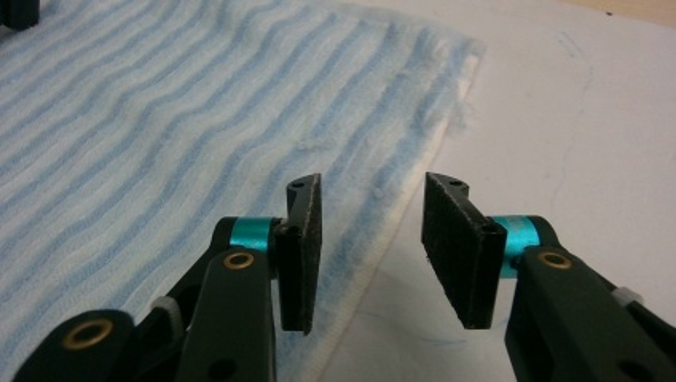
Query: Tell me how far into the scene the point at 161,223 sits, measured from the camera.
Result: 132 millimeters
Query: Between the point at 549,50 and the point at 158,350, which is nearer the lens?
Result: the point at 158,350
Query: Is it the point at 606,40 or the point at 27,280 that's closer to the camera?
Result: the point at 27,280
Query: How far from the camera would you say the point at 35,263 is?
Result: 126 millimeters
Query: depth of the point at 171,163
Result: 147 millimeters
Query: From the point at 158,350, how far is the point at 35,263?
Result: 107 millimeters
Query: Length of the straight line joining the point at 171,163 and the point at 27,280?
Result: 64 millimeters
